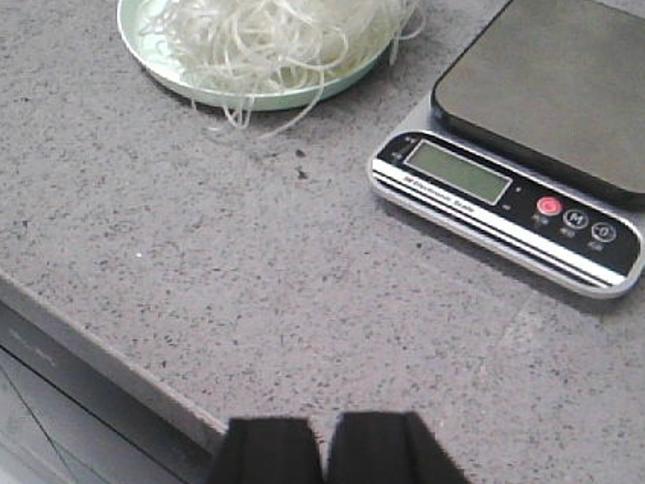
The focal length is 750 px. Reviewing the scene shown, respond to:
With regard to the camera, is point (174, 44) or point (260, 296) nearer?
point (260, 296)

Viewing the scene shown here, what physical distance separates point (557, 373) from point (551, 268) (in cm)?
5.1

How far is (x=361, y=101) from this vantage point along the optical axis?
1.539 ft

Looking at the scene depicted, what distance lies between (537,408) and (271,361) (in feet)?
0.405

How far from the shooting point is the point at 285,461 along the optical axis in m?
0.095

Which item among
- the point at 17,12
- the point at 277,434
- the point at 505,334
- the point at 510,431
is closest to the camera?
the point at 277,434

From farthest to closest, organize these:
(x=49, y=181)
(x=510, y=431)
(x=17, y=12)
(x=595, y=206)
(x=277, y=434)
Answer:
(x=17, y=12) > (x=49, y=181) > (x=595, y=206) > (x=510, y=431) > (x=277, y=434)

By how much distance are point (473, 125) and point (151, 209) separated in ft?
0.592

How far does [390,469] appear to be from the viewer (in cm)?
9.5

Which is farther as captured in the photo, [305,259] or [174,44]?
[174,44]

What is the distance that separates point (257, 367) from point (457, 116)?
0.571 ft

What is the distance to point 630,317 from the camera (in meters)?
0.372

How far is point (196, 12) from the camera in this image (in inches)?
16.69

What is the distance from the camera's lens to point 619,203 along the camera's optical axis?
385 millimetres

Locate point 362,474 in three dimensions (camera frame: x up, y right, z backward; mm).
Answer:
(-29, 5, -94)

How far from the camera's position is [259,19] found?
0.417m

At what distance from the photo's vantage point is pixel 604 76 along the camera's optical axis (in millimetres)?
431

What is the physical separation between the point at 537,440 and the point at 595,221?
11.8 cm

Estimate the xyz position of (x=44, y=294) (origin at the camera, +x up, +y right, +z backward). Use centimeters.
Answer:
(-2.6, -13.9, -37.2)

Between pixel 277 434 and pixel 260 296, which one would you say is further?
pixel 260 296

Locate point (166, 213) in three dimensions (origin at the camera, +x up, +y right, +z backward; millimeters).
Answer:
(15, -85, -408)

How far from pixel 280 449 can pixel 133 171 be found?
35.2 centimetres

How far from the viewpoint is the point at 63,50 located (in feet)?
1.625
